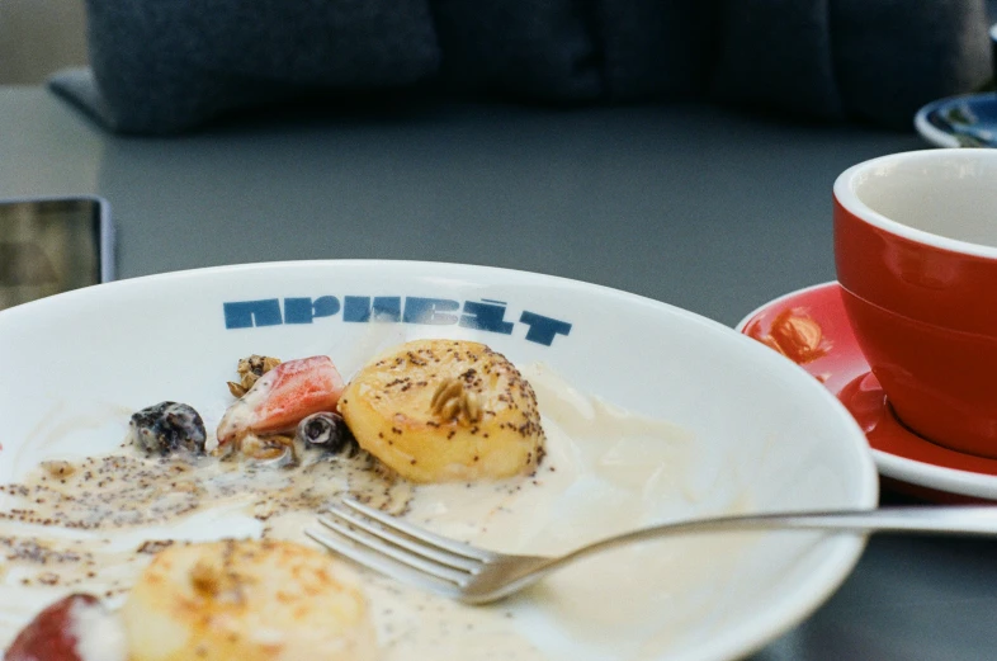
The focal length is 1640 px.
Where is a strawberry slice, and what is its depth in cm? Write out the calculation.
Location: (283, 399)
Endpoints: (216, 434), (336, 371)
Apparent size = sqrt((336 - 216)**2 + (434 - 371)**2) = 136 px
True size ~ 3.9 cm
Depth = focal length * true size / apparent size = 1640 * 3.9 / 136 = 47.0 cm
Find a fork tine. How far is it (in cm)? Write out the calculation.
Location: (406, 542)
Endpoints: (329, 509), (477, 570)
Apparent size = sqrt((477 - 329)**2 + (570 - 509)**2) = 160 px
True size ~ 3.9 cm
Depth = focal length * true size / apparent size = 1640 * 3.9 / 160 = 40.0 cm
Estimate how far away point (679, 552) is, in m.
0.40
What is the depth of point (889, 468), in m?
0.42
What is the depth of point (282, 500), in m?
0.43
